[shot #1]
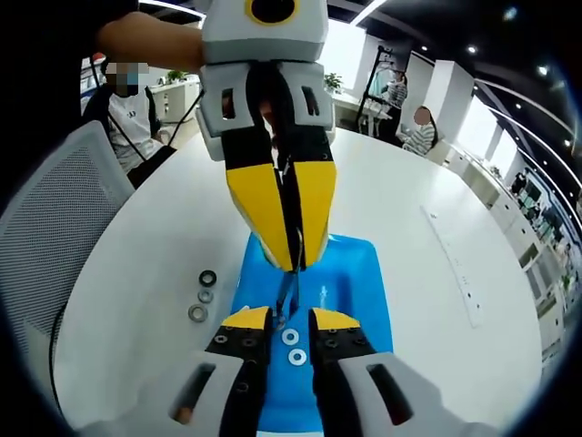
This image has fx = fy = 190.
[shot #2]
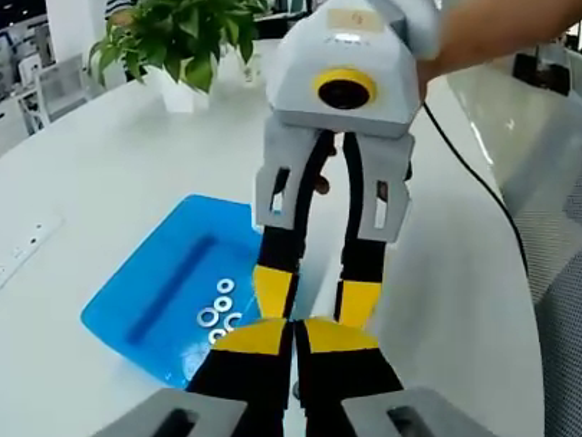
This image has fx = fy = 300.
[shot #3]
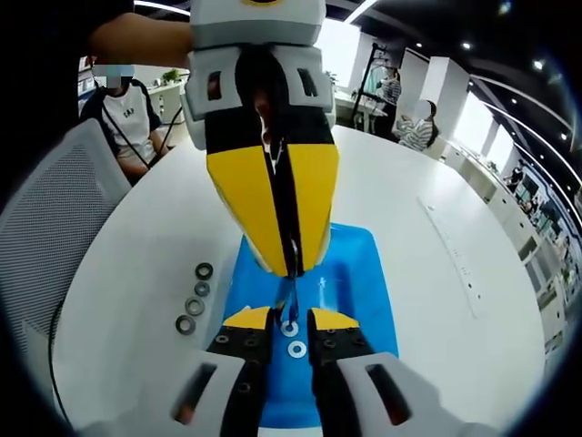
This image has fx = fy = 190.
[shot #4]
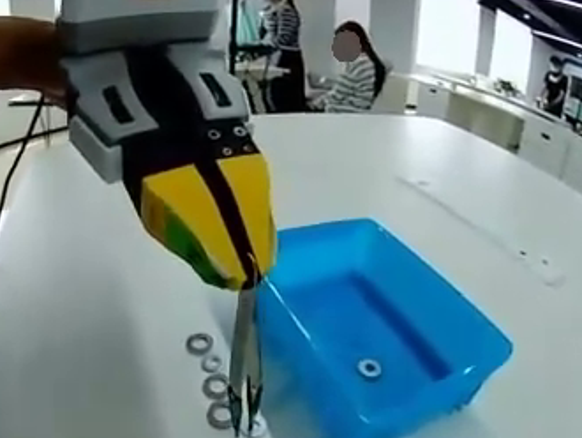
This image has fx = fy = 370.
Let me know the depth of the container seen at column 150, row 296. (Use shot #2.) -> 24.8 cm
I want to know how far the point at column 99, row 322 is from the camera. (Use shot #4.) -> 25.1 cm
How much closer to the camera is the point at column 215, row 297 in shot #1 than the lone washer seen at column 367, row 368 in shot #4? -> 6.3 cm
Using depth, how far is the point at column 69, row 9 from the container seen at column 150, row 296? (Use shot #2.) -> 353.5 cm
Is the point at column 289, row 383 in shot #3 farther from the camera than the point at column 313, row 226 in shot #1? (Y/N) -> Y
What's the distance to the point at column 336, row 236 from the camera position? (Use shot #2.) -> 31.4 cm
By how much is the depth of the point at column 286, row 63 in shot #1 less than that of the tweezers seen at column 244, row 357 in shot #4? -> 5.0 cm
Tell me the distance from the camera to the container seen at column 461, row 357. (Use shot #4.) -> 22.4 cm
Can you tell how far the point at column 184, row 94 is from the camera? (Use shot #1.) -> 219.2 cm
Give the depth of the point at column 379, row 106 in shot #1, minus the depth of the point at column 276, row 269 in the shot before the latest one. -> 163.1 cm
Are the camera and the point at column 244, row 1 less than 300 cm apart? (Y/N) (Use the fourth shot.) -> Y
